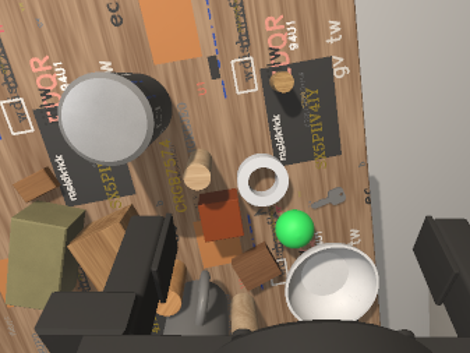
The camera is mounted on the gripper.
Relative to the gripper, how far over to the left or right is the block @ column 221, row 215? Left: 5.1 cm.
Find the left/right offset of the key @ column 331, row 198 relative to the tips of the gripper. Right: 6.9 cm.
Approach-axis distance from fingertips to the roll of tape @ column 269, row 193, please. 22.1 cm.
Which direction and how far sideways to align the fingertips with the roll of tape @ column 269, row 193? Left: 0.1 cm.
